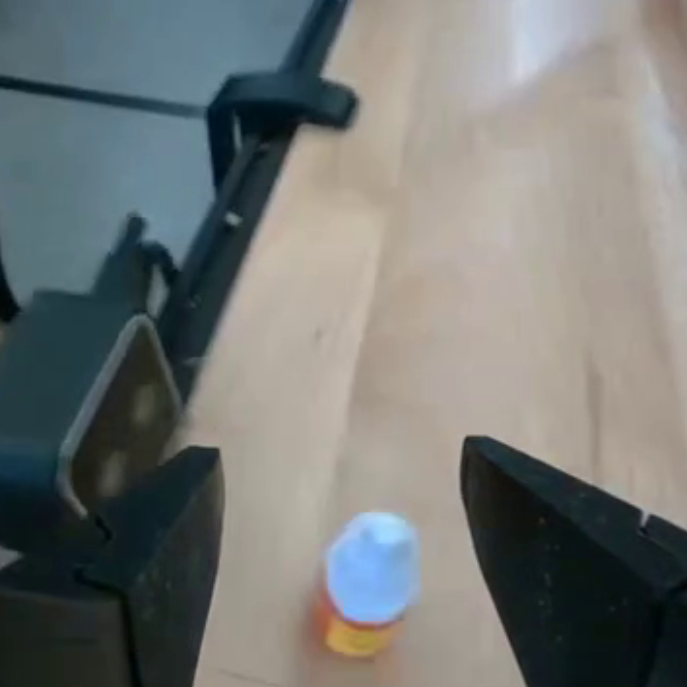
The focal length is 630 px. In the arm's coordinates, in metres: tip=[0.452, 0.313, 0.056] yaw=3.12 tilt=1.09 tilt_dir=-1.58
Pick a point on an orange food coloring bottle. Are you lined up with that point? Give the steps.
Orange food coloring bottle: at (365, 581)
Where the gripper would land, going straight down: (335, 574)
Error right in the picture ~ 0.003 m
Error up in the picture ~ -0.016 m
Picture right, in the arm's axes = (cos(yaw), sin(yaw)) = (cos(3.12), sin(3.12)) = (-1.000, 0.022)
Picture up, in the arm's axes = (-sin(yaw), cos(yaw)) = (-0.022, -1.000)
Move = error right * picture right + error up * picture up = 0.003 * (-1.000, 0.022) + (-0.016) * (-0.022, -1.000) = (-0.003, 0.016) m
New position = tip + move = (0.452, 0.313) + (-0.003, 0.016) = (0.449, 0.329) m
Distance to move = sqrt((-0.003)**2 + 0.016**2) = 0.016 m
Lined up (within 0.02 m)? 0.016 < 0.02, so yes
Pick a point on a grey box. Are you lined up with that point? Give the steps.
Grey box: at (78, 420)
Where the gripper would land, going straight down: (335, 574)
Error right in the picture ~ -0.047 m
Error up in the picture ~ 0.005 m
Picture right, in the arm's axes = (cos(yaw), sin(yaw)) = (cos(3.12), sin(3.12)) = (-1.000, 0.022)
Picture up, in the arm's axes = (-sin(yaw), cos(yaw)) = (-0.022, -1.000)
Move = error right * picture right + error up * picture up = -0.047 * (-1.000, 0.022) + 0.005 * (-0.022, -1.000) = (0.047, -0.006) m
New position = tip + move = (0.452, 0.313) + (0.047, -0.006) = (0.499, 0.307) m
Distance to move = sqrt(0.047**2 + (-0.006)**2) = 0.047 m
Lined up (within 0.02 m)? 0.047 >= 0.02, so no
